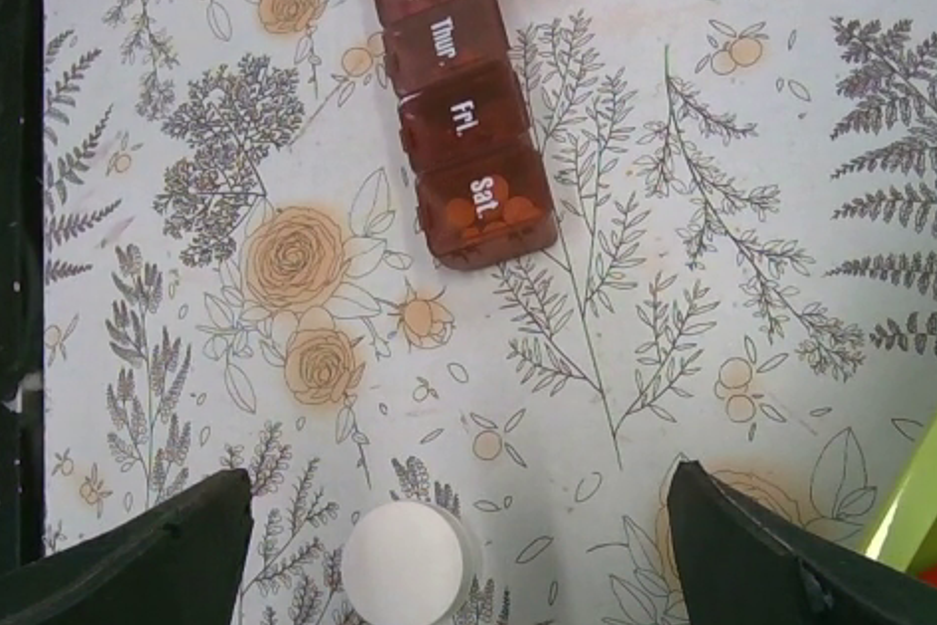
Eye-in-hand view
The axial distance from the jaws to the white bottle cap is 2.9 centimeters.
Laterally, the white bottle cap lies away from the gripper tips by 1.5 centimeters to the left.
